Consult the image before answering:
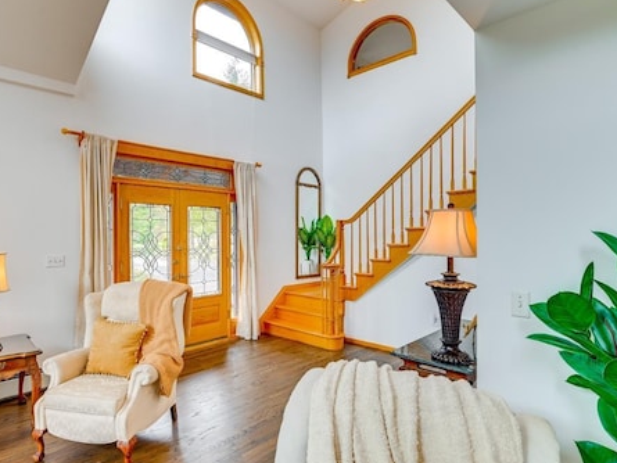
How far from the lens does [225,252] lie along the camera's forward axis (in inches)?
198

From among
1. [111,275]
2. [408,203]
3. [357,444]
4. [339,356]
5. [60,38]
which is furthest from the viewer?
[408,203]

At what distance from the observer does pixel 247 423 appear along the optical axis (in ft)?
9.23

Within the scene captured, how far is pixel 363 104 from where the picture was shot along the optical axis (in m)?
6.03

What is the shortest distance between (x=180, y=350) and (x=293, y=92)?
4542 millimetres

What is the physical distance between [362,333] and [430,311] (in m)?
0.93

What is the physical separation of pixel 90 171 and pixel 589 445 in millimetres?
3874

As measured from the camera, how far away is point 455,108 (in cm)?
525

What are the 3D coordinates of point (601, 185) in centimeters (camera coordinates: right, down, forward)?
(114, -18, 170)

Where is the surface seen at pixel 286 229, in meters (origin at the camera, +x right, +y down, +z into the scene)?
(-0.38, -0.03, 5.81)

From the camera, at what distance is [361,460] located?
1074mm

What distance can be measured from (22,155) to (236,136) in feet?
8.51

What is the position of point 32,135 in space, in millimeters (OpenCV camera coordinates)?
(-2497, -873, 3132)

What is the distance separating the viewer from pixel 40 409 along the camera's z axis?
2142 mm

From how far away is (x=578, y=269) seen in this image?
1.75 metres

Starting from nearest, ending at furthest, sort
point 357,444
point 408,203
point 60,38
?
1. point 357,444
2. point 60,38
3. point 408,203

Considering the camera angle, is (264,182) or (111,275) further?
(264,182)

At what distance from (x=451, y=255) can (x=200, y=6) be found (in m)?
4.51

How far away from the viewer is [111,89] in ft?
12.3

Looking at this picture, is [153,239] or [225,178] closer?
[153,239]

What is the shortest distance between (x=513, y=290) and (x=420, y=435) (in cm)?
103

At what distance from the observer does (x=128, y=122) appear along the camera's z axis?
3.88m

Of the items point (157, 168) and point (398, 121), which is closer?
point (157, 168)
